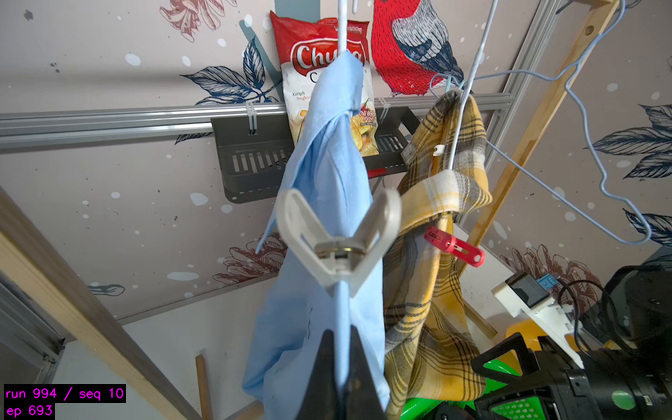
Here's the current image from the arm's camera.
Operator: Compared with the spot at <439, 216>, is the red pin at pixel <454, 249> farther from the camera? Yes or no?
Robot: no
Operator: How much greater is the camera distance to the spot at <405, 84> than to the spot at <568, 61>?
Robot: 24.5 centimeters
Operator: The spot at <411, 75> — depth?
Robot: 57.1 centimeters
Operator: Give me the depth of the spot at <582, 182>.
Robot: 59.8 centimeters
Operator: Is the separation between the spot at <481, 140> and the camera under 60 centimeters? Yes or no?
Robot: yes
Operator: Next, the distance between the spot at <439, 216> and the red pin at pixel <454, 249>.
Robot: 3.7 centimeters
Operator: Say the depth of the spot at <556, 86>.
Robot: 35.0 centimeters
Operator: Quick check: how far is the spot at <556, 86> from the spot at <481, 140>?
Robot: 20.1 centimeters
